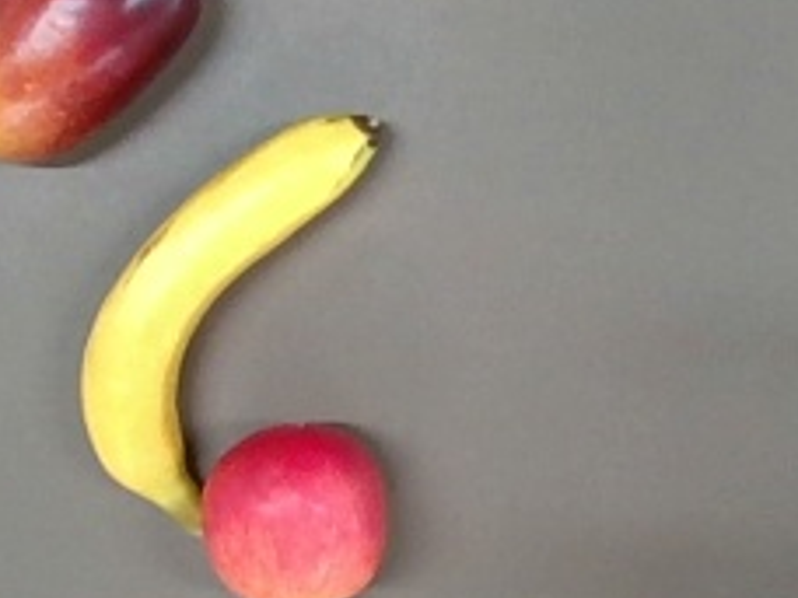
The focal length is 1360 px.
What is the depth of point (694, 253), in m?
0.570
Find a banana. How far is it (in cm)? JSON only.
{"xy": [257, 201], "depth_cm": 54.1}
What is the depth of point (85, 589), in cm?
62.2
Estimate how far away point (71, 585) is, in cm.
62.2
